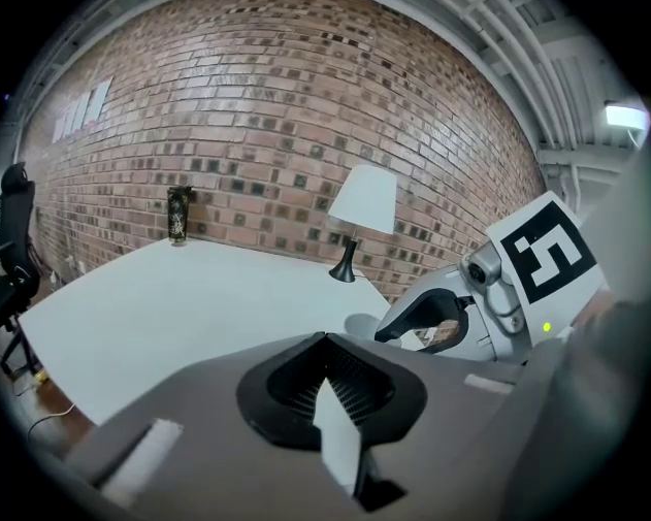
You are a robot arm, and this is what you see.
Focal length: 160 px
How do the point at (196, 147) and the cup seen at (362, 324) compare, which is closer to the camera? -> cup seen at (362, 324)
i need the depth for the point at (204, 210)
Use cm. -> 49.5
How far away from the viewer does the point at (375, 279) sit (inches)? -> 28.3
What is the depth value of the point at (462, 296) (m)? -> 0.111
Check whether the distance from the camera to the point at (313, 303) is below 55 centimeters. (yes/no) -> yes
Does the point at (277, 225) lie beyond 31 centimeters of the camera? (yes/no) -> yes
